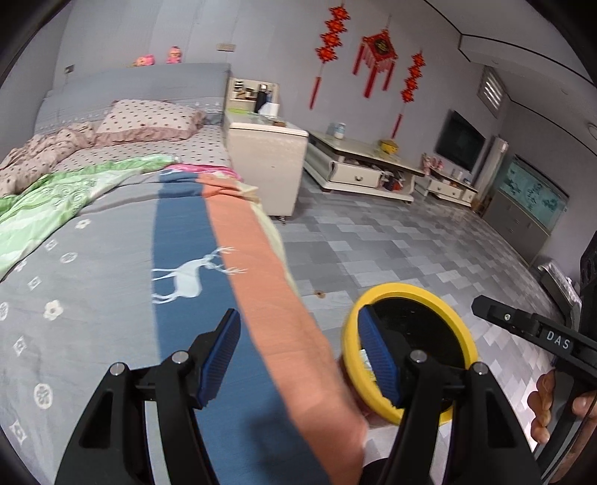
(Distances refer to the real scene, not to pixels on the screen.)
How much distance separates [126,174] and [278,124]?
91.9 cm

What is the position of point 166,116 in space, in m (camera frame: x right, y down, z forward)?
(-0.870, -0.909, 1.133)

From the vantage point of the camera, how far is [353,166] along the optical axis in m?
1.971

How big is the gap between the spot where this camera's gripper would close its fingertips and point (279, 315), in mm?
216

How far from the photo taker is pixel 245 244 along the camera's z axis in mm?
439

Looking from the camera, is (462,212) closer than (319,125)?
No

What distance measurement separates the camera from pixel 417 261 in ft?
5.149

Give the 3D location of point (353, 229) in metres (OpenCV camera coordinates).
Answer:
(0.409, -0.184, 1.668)

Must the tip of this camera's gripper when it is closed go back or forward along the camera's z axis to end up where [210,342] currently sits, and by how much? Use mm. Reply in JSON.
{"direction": "back", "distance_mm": 46}

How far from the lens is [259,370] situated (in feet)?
0.836

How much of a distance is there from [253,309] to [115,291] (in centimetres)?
24.4

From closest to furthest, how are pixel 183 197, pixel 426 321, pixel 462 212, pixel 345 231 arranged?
pixel 426 321, pixel 183 197, pixel 345 231, pixel 462 212

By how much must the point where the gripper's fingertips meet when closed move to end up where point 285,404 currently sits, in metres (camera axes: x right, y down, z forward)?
(-0.015, 0.141, 0.097)

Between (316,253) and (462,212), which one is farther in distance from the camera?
(462,212)

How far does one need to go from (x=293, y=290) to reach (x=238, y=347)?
15.7cm

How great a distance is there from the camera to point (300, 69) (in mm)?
1751

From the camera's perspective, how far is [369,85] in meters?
2.045

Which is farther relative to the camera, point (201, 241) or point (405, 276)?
point (405, 276)

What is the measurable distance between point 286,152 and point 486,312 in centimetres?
126.2

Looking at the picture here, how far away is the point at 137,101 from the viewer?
43.27 inches

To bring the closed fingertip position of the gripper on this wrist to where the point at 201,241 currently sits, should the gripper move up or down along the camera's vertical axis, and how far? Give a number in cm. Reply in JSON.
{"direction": "up", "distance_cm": 6.0}

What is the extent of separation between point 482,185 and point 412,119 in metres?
2.621

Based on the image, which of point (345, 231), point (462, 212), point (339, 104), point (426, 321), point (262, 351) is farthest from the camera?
point (462, 212)

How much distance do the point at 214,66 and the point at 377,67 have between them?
70.73 inches

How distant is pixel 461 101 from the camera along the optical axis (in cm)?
239.8

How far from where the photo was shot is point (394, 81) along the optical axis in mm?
2049

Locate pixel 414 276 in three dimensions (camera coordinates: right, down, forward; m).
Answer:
(0.778, 0.149, 1.399)
